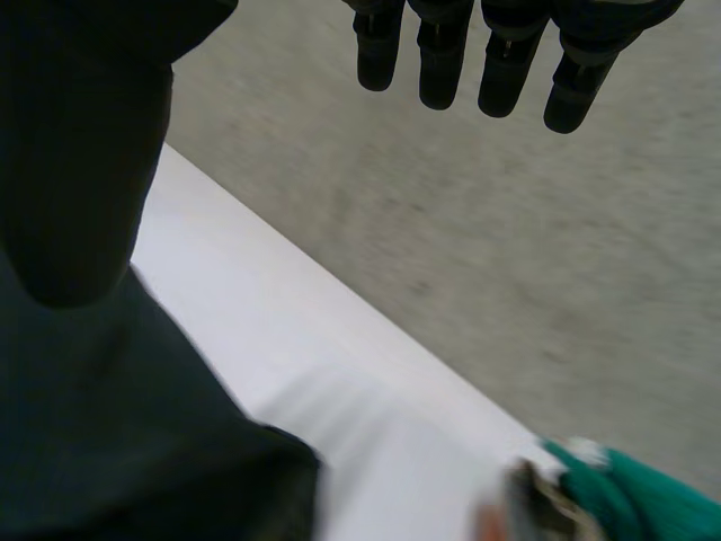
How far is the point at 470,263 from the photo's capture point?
0.645m

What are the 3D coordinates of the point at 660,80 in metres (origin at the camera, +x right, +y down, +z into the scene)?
(0.368, -0.226, 0.532)

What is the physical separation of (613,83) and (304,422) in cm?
54.2

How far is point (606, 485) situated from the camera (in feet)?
0.965

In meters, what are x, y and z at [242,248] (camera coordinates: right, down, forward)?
(-0.157, -0.025, 0.612)

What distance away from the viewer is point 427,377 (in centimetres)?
60.2

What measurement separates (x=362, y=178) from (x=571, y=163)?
29.4cm

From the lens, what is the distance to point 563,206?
590mm

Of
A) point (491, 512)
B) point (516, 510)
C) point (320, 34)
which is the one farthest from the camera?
point (320, 34)

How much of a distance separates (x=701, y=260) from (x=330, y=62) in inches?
22.57

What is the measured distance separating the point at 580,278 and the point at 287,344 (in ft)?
1.309

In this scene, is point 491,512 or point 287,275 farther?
point 287,275

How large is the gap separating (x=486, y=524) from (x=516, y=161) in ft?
1.444

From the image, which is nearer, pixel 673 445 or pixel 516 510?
pixel 516 510

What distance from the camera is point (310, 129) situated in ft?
2.319

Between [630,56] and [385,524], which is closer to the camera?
[385,524]

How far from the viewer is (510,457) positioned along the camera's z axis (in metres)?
0.543

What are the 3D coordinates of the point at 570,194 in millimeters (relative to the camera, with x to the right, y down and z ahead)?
(283, -96, 585)

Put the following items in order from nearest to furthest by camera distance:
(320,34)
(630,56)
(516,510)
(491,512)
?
(516,510)
(491,512)
(630,56)
(320,34)

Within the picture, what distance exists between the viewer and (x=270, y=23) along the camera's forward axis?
0.705 m

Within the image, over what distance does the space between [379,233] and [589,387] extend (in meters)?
0.369

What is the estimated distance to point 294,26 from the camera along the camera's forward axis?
692 mm

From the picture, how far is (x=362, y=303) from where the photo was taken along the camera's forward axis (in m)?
0.695
